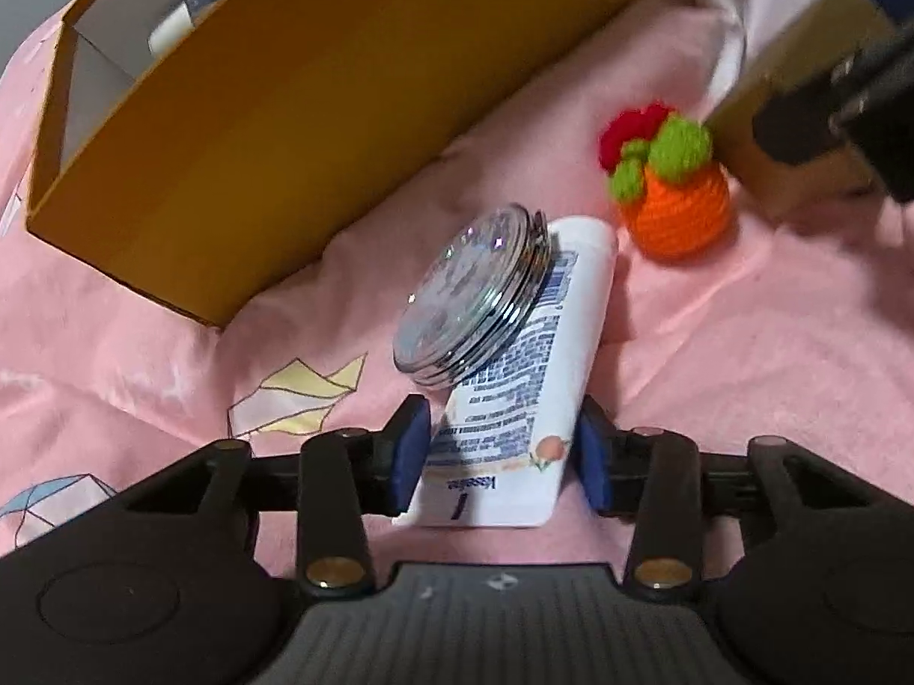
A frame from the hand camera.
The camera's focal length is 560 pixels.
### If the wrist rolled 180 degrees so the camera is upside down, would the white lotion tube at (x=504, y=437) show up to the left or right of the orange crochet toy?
right

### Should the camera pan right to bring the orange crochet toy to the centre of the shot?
yes

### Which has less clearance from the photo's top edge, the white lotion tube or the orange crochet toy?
the orange crochet toy

